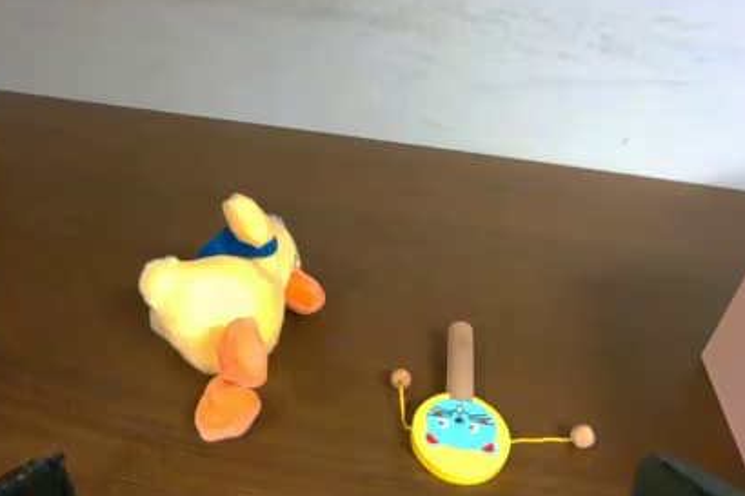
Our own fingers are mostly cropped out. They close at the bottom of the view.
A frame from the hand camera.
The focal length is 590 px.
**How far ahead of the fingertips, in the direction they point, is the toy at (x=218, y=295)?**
7.8 inches

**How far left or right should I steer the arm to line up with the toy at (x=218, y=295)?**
2.8 inches to the left

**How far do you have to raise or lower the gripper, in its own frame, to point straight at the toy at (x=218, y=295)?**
2.8 inches down

